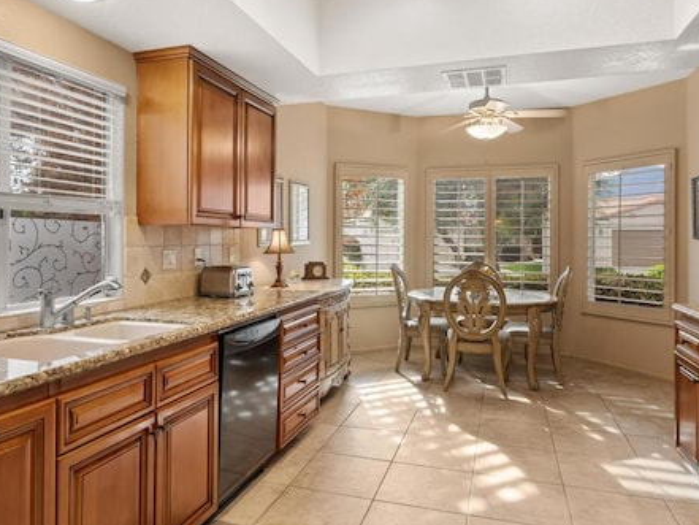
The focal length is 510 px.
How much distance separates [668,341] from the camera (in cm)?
470

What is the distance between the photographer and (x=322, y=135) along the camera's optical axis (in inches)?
209

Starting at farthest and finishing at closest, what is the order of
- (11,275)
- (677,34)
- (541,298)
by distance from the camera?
(541,298) → (677,34) → (11,275)

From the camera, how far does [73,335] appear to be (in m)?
2.16

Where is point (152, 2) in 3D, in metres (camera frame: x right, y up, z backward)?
(-0.86, 1.13, -2.16)

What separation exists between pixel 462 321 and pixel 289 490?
221cm

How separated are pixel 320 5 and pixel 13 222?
2155 mm

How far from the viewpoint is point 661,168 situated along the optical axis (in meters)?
4.77

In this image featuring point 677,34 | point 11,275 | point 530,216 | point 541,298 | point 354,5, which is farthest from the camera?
point 530,216

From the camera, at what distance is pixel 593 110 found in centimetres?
528

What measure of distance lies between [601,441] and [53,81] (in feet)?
12.2

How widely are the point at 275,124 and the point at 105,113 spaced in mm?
1417

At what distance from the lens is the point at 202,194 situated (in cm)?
283

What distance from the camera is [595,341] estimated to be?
5354 mm

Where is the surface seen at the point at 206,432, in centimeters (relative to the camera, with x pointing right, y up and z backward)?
(-62, -73, -224)

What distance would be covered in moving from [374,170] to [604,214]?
2.39 metres

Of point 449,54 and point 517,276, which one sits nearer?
point 449,54

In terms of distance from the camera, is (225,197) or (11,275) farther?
(225,197)

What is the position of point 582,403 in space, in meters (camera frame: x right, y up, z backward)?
(1.81, -1.09, -4.11)

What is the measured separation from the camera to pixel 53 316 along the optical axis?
83.5 inches

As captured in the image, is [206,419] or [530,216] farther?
[530,216]

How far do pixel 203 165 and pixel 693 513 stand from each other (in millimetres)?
3003

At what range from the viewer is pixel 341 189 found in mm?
5505
